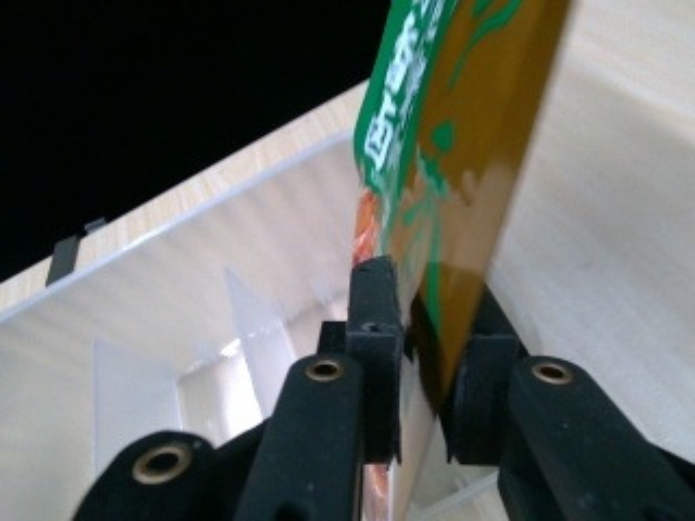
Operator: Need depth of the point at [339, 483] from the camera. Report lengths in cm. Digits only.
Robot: 5.0
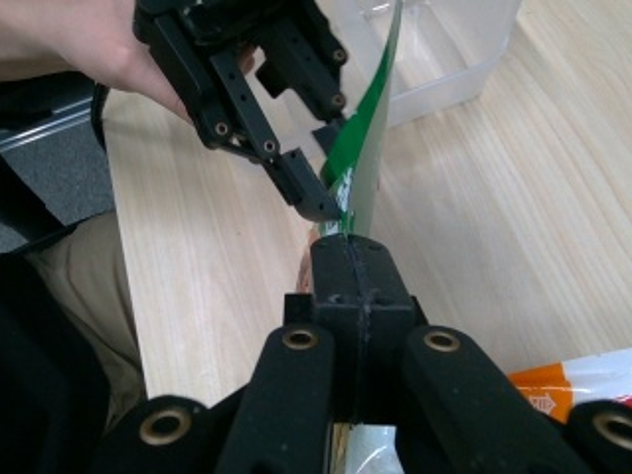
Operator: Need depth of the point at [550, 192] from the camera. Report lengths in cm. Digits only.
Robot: 32.1
